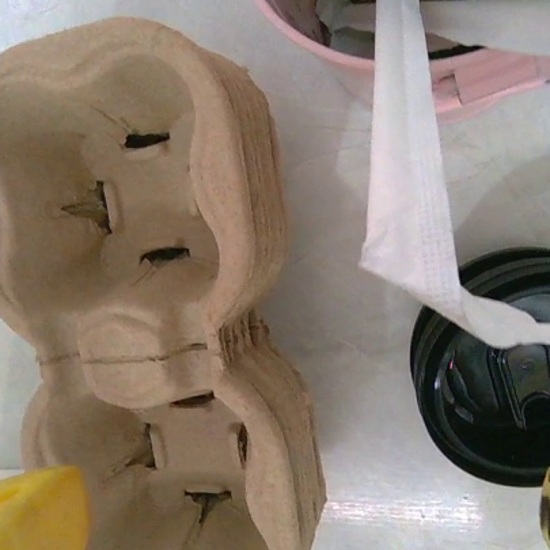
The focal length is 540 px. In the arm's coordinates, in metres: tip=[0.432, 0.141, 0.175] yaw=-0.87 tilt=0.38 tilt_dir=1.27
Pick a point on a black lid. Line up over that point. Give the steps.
Black lid: pixel (508, 413)
Where the gripper would land: (383, 319)
Gap right in the picture ~ 0.053 m
Gap up in the picture ~ -0.033 m
Picture right, in the arm's axes = (cos(yaw), sin(yaw)) = (cos(-0.87), sin(-0.87)) = (0.645, -0.764)
Picture up, in the arm's axes = (-sin(yaw), cos(yaw)) = (0.764, 0.645)
Move = gap right * picture right + gap up * picture up = 0.053 * (0.645, -0.764) + (-0.033) * (0.764, 0.645) = (0.009, -0.062) m
Goal = tip + move = (0.432, 0.141) + (0.009, -0.062) = (0.441, 0.079) m
Length of the move = sqrt(0.009**2 + (-0.062)**2) = 0.063 m
Lined up before the move (within 0.02 m)? 0.063 >= 0.02, so no
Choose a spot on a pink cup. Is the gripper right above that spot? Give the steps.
Pink cup: pixel (469, 80)
Where the gripper would land: (383, 319)
Gap right in the picture ~ 0.028 m
Gap up in the picture ~ 0.080 m
Picture right, in the arm's axes = (cos(yaw), sin(yaw)) = (cos(-0.87), sin(-0.87)) = (0.645, -0.764)
Picture up, in the arm's axes = (-sin(yaw), cos(yaw)) = (0.764, 0.645)
Move = gap right * picture right + gap up * picture up = 0.028 * (0.645, -0.764) + 0.080 * (0.764, 0.645) = (0.079, 0.030) m
Goal = tip + move = (0.432, 0.141) + (0.079, 0.030) = (0.511, 0.171) m
Length of the move = sqrt(0.079**2 + 0.030**2) = 0.085 m
Lined up (within 0.02 m)? 0.085 >= 0.02, so no
